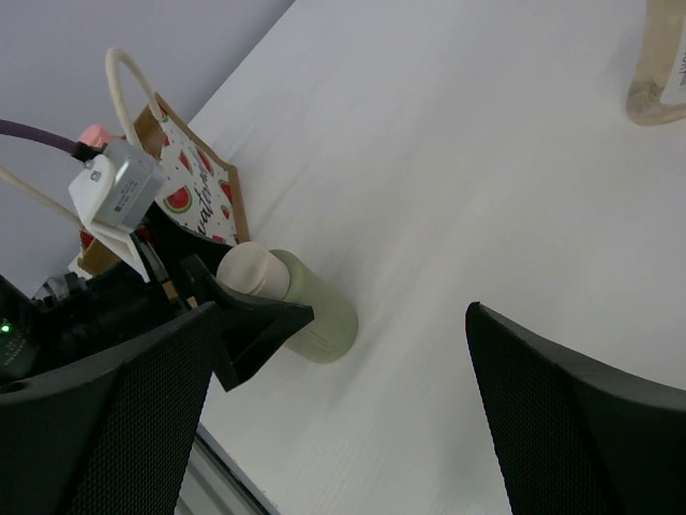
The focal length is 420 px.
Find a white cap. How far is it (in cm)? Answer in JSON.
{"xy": [251, 270], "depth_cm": 31.6}
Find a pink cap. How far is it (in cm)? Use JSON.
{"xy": [93, 136], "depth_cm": 41.9}
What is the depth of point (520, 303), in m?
0.38
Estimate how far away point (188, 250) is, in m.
0.34
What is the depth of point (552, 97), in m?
0.47
